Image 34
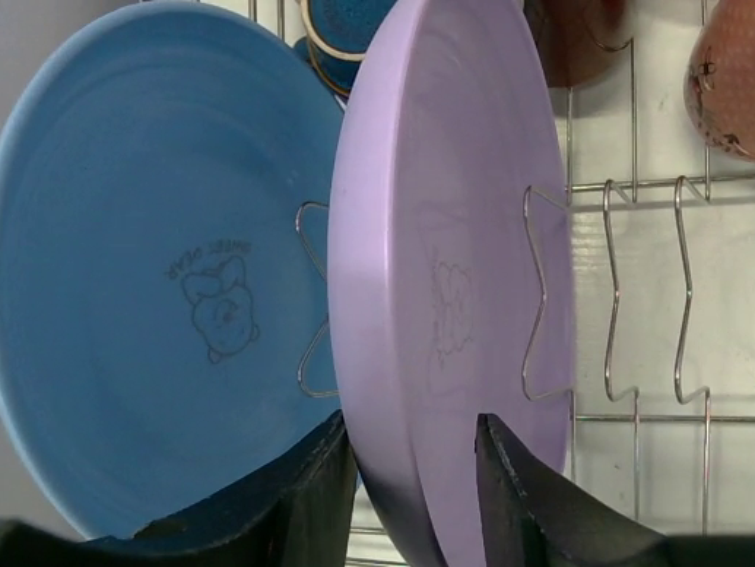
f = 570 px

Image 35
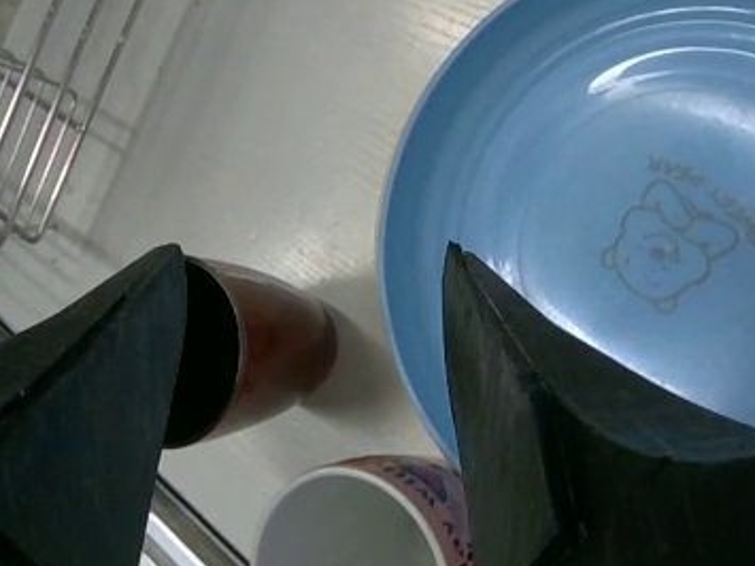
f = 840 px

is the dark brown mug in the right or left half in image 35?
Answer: Left.
